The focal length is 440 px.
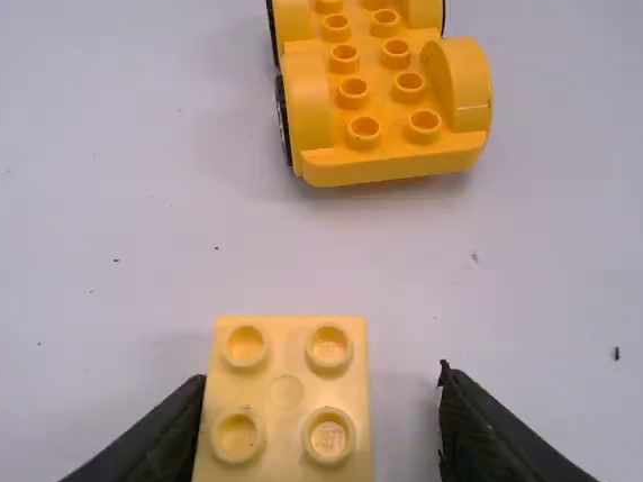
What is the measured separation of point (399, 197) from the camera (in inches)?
5.15

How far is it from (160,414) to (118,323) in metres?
0.046

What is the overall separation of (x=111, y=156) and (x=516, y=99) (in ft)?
0.454

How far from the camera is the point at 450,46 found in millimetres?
120

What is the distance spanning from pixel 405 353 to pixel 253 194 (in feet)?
0.209

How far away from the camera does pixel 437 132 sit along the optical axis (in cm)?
11.5

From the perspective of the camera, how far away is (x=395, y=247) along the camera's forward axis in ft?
0.400

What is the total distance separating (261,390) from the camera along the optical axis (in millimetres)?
82

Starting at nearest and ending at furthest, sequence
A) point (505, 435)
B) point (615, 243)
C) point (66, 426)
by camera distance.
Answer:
point (505, 435) < point (66, 426) < point (615, 243)

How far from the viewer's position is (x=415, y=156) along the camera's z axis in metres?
0.116

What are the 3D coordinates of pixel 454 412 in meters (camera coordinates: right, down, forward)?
(0.026, 0.034, 0.087)

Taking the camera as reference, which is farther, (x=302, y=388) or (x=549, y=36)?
(x=549, y=36)

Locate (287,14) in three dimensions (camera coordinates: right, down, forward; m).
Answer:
(-0.011, -0.073, 0.140)

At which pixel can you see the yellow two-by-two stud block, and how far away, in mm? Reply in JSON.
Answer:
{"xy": [287, 408], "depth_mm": 80}

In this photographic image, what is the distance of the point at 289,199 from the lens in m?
0.131

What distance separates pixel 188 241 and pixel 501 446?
0.305 ft

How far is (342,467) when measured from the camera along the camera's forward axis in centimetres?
7.6

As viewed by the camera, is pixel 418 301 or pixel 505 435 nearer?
pixel 505 435
